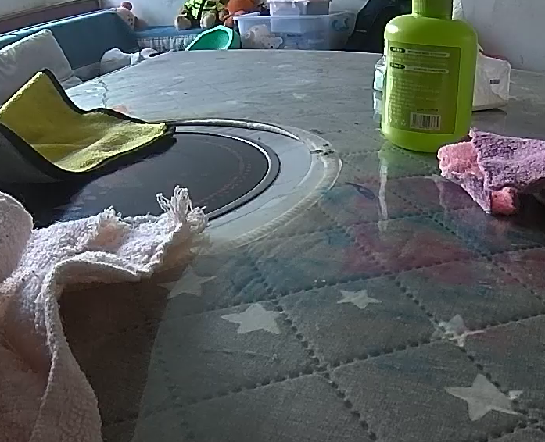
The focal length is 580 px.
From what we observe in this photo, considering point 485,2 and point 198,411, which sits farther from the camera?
point 485,2

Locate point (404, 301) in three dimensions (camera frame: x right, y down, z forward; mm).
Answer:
(56, 33, 241)

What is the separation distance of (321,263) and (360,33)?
86.22 inches

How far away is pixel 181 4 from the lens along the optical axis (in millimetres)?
2774

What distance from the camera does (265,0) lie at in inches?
101.83

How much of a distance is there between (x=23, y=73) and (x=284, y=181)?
2.028 m

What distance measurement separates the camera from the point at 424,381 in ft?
0.632

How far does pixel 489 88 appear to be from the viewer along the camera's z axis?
0.541 m

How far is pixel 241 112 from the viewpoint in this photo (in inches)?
22.00

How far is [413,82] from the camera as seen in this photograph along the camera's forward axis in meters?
0.402

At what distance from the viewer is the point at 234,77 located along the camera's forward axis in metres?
0.733

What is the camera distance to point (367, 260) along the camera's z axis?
0.276m

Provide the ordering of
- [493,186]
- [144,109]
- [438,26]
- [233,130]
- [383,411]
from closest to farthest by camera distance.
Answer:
[383,411]
[493,186]
[438,26]
[233,130]
[144,109]

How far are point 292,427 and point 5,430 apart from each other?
0.294 feet

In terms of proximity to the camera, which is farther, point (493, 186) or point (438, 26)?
point (438, 26)

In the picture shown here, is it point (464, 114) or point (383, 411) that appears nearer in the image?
point (383, 411)

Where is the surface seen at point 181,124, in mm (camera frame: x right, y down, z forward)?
(-85, -93, 544)

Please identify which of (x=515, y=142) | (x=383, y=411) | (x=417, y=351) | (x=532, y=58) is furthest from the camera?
(x=532, y=58)

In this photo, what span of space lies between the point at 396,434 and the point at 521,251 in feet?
0.498

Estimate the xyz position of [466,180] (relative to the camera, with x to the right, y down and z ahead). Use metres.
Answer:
(0.113, -0.027, 0.333)

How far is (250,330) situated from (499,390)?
0.098 metres

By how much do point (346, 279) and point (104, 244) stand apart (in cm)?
11.5

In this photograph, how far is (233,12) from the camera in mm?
2587
